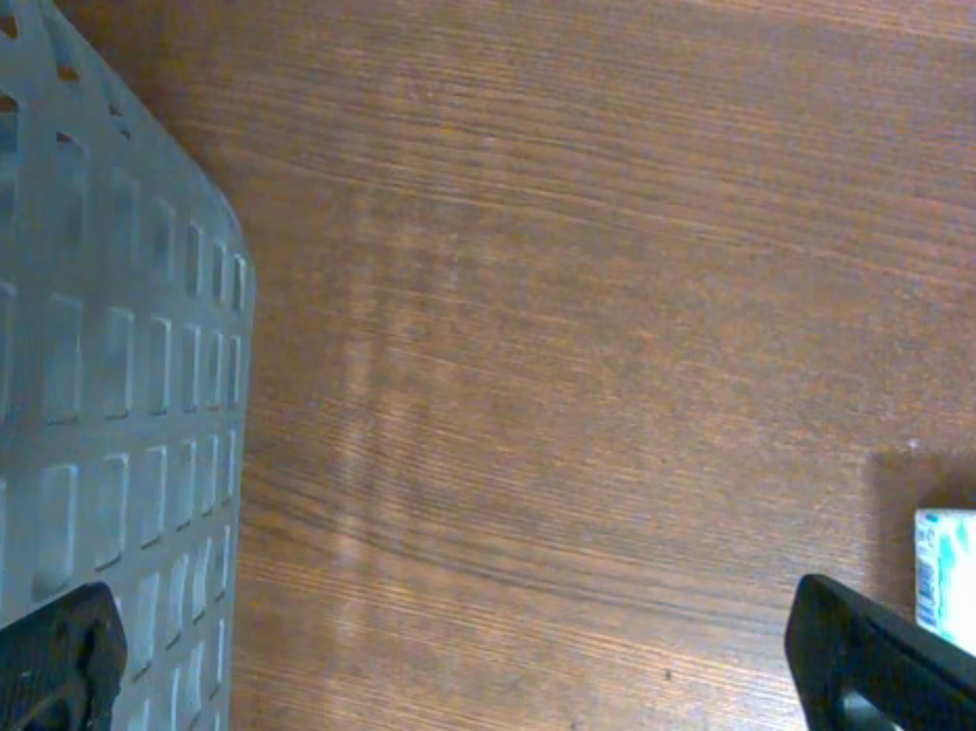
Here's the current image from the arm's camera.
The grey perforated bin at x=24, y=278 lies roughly 10.3 centimetres from the fingertips.
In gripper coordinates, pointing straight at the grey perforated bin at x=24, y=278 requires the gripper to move up.
